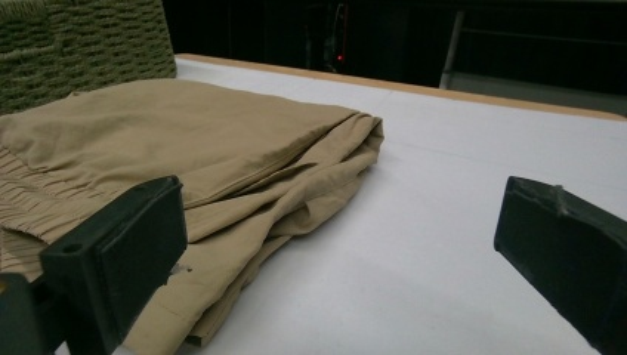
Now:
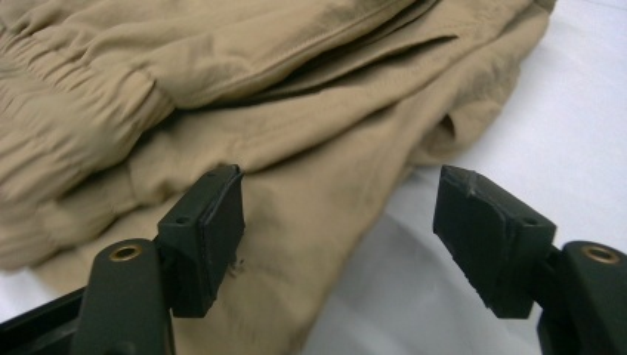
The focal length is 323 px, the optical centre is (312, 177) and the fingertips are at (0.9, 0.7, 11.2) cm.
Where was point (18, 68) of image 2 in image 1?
[35, 188]
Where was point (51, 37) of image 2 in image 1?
[63, 174]
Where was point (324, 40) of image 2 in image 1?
[245, 179]
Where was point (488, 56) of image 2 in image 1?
[326, 172]
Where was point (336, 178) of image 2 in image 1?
[239, 238]
